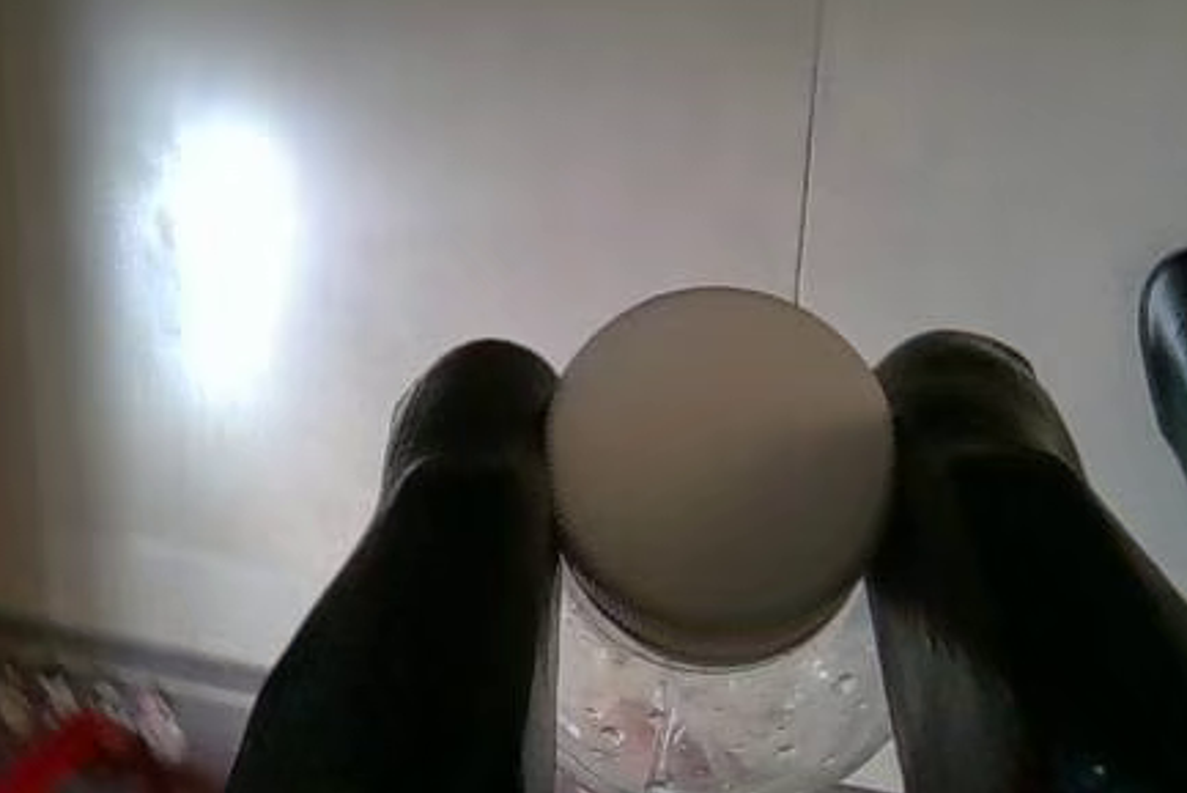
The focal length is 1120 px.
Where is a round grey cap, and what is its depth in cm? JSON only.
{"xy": [719, 432], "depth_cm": 8.5}
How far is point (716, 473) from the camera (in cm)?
8.4
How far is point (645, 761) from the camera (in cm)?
11.7
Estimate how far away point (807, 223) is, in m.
0.642
